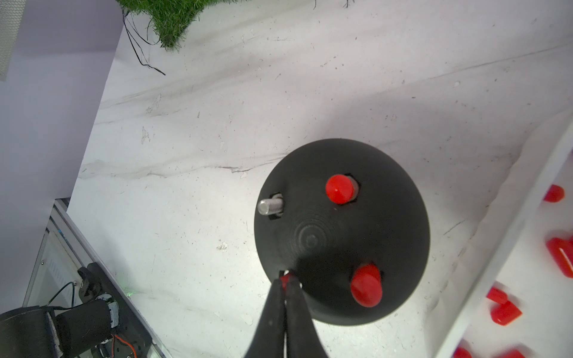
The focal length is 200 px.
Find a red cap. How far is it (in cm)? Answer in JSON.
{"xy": [367, 280], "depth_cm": 8.2}
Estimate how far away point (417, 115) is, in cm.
18.8
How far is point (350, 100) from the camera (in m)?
0.213
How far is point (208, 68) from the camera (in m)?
0.301
